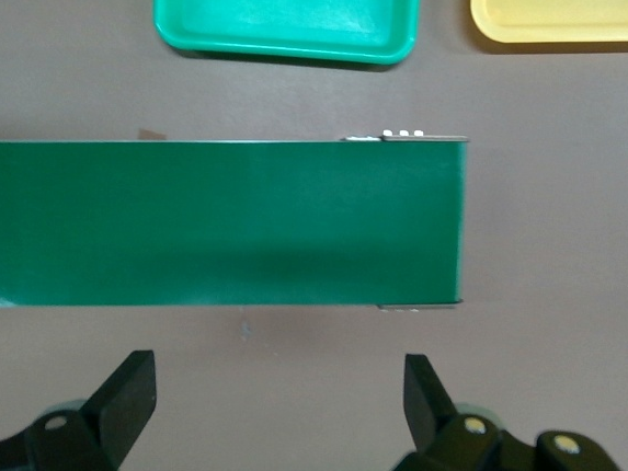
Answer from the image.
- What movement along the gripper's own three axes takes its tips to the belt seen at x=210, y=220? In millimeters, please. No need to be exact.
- Approximately 77mm to the left, 25mm up and 219mm forward.
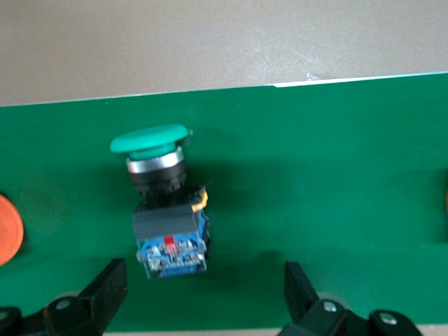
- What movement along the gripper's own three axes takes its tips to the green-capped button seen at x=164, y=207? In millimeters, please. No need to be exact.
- Approximately 20mm to the left, 43mm up and 23mm back.
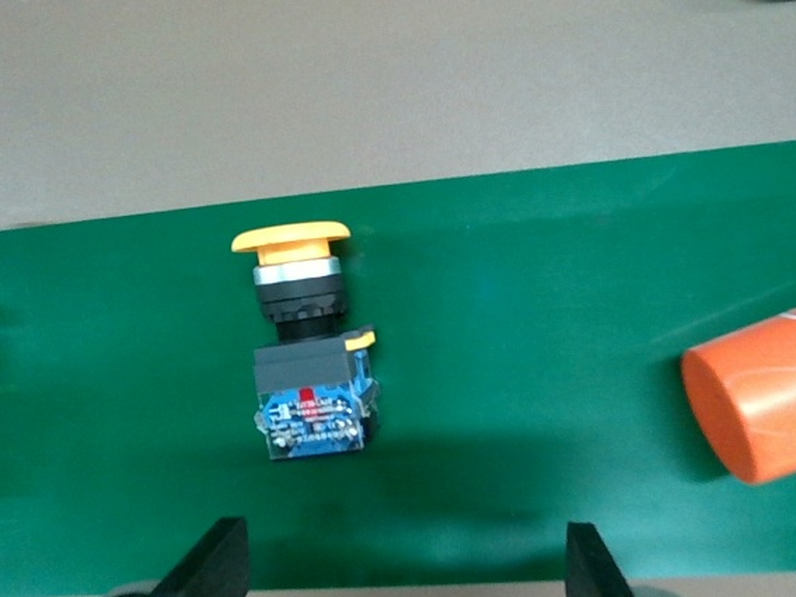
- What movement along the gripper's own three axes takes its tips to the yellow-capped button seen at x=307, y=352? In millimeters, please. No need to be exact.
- Approximately 35mm to the left, 53mm up and 23mm forward.
